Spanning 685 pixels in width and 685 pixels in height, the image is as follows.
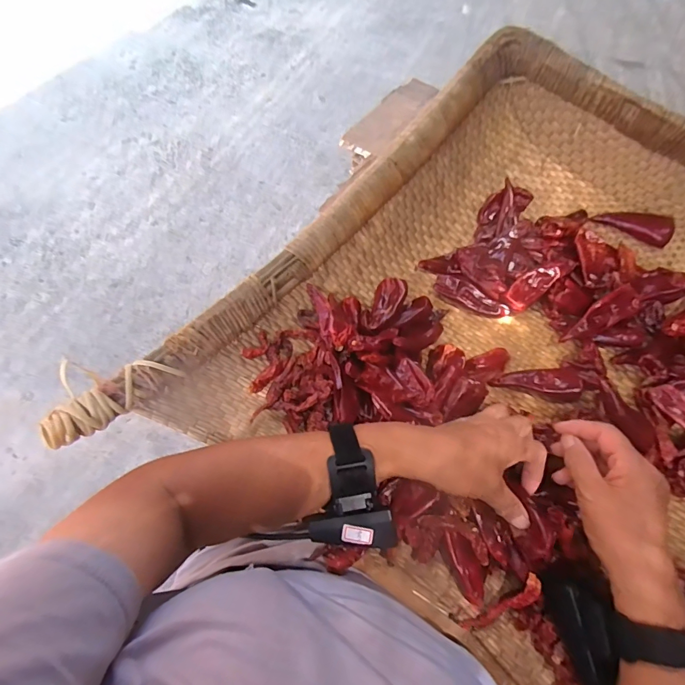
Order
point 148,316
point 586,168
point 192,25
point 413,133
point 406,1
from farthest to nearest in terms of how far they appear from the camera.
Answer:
point 406,1
point 192,25
point 148,316
point 586,168
point 413,133

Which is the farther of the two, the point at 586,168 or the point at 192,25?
the point at 192,25

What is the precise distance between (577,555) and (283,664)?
0.26 m

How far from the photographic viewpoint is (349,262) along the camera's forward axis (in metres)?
0.49

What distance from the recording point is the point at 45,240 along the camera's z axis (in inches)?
41.90

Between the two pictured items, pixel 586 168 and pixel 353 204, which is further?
pixel 586 168

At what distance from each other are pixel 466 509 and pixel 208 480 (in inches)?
8.55

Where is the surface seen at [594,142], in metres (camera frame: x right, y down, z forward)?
(0.322, -0.256, 0.522)

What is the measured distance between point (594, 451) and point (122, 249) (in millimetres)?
1123

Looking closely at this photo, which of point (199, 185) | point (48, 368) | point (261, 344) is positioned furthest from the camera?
point (199, 185)

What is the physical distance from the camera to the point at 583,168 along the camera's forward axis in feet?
1.79

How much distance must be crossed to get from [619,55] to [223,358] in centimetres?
220.2

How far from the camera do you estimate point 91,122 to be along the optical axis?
4.214ft

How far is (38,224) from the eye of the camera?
1.09 metres

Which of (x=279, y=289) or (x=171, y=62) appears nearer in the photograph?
(x=279, y=289)

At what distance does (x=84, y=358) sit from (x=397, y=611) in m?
0.91

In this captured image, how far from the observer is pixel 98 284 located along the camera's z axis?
1009mm

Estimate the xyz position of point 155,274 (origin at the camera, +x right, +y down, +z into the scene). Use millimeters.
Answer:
(-482, -175, 1051)

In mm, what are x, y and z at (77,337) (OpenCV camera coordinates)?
(-616, -13, 948)

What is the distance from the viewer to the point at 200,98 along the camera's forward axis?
140.8 centimetres

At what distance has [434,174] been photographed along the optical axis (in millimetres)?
518

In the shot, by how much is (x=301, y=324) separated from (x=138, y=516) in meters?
0.25

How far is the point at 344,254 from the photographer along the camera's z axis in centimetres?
48.5
